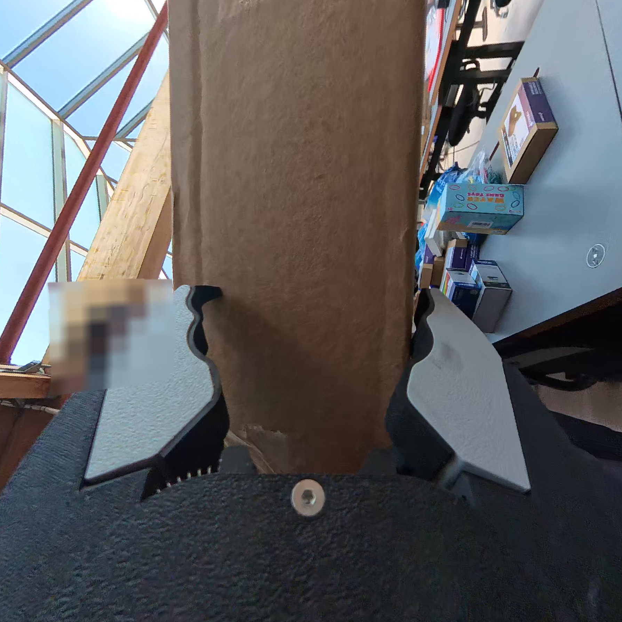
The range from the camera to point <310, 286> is 115 mm.
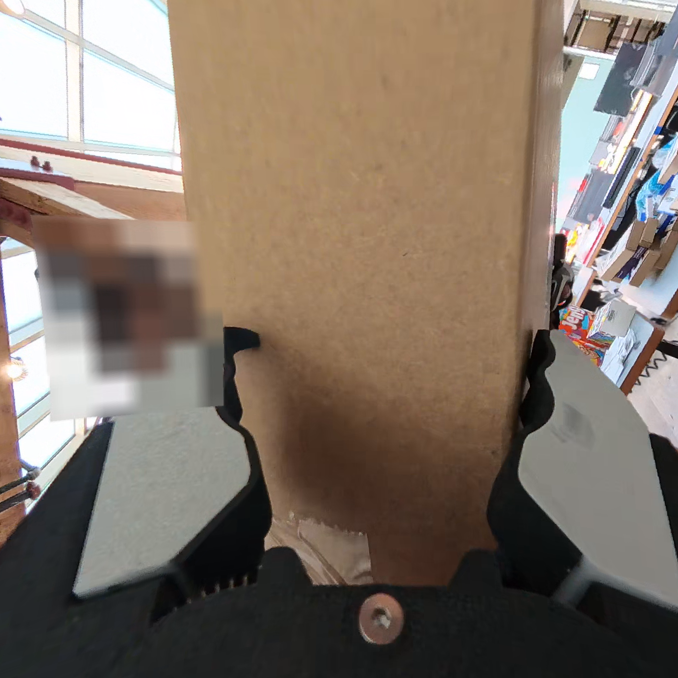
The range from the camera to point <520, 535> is 65 mm.
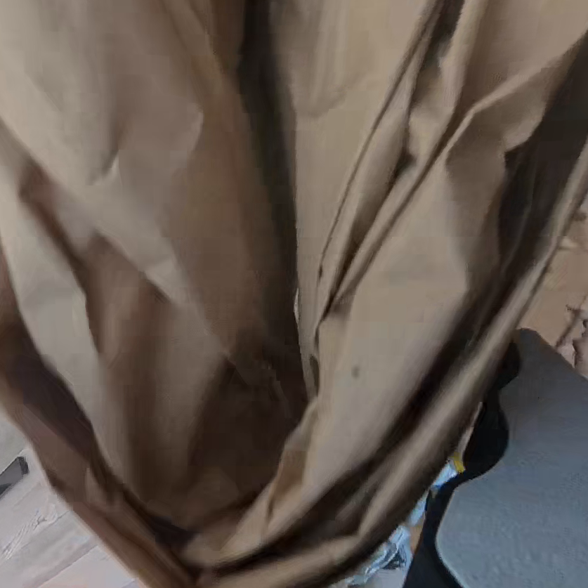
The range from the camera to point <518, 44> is 86 mm.
